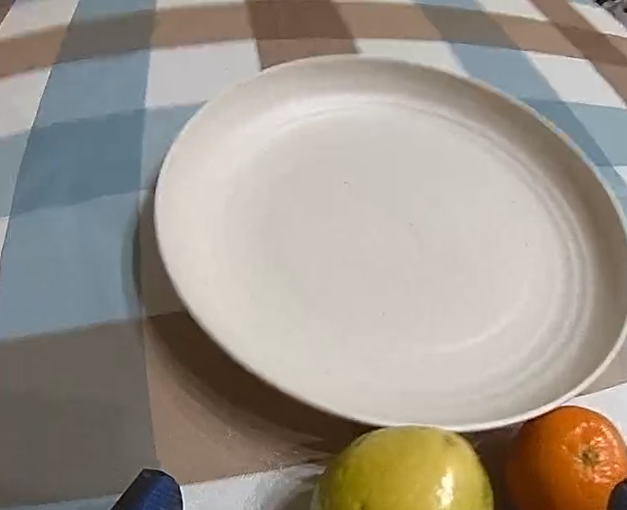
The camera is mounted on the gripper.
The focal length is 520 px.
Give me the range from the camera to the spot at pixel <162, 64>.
Roughly 36 centimeters.
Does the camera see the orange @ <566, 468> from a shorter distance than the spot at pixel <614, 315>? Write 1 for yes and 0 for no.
1
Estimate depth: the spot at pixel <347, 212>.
The depth is 28 centimeters.
